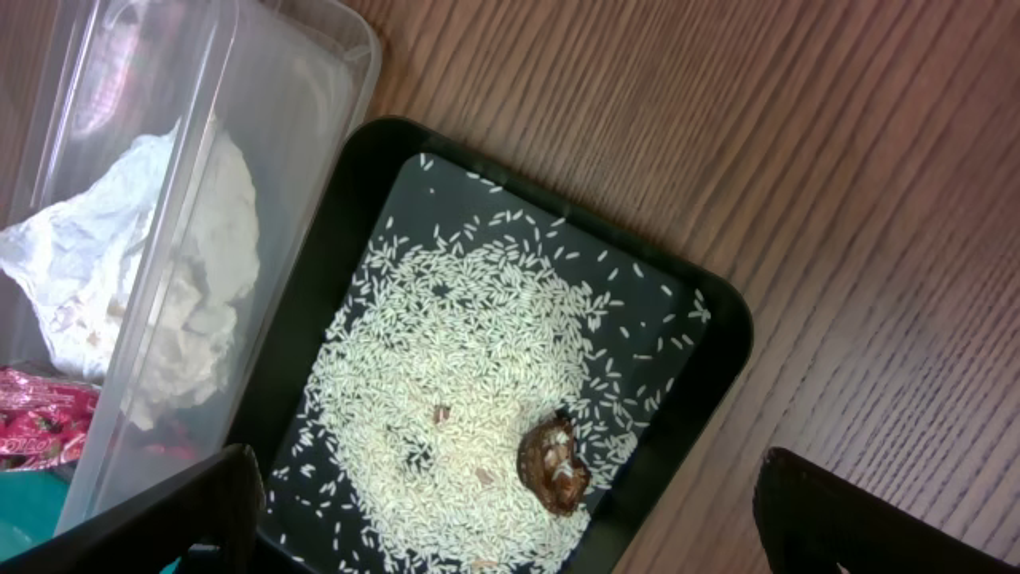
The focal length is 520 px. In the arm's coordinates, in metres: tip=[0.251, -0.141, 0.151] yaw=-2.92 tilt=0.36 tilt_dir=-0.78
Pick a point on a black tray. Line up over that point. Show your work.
Black tray: pixel (391, 141)
Going straight down, the gripper lands at: (573, 316)
Offset right in the image ≈ -0.084 m
Offset up in the image ≈ 0.081 m
Image right, in the arm's axes = (cos(yaw), sin(yaw)) = (cos(-2.92), sin(-2.92)) = (-0.976, -0.220)
Image up, in the arm's axes = (-sin(yaw), cos(yaw)) = (0.220, -0.976)
Move = offset right × image right + offset up × image up = -0.084 × (-0.976, -0.220) + 0.081 × (0.220, -0.976) = (0.100, -0.061) m
Goal = tip + move = (0.251, -0.141) + (0.100, -0.061) = (0.351, -0.202) m
Length of the move = √(0.100² + (-0.061)²) = 0.117 m
Already lined up (within 0.02 m)? 0.117 ≥ 0.02, so no
